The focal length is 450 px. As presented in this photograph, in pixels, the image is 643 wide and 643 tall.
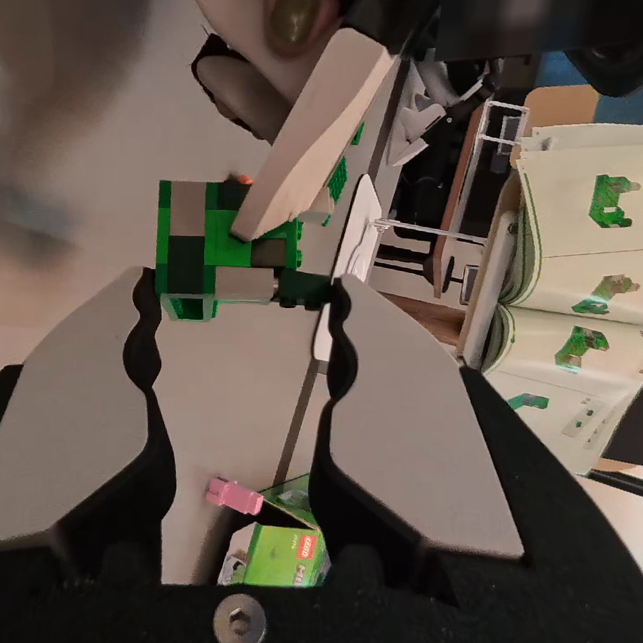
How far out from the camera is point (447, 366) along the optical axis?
0.320 feet

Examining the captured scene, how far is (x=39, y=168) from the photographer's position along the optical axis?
0.142m

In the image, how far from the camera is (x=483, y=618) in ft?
0.193

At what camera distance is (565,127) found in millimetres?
502

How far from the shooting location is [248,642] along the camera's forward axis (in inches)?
2.05

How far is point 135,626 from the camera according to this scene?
0.153 ft

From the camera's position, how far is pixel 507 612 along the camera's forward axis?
2.37 inches

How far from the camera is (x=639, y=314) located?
512 mm

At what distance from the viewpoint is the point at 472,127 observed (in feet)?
5.945
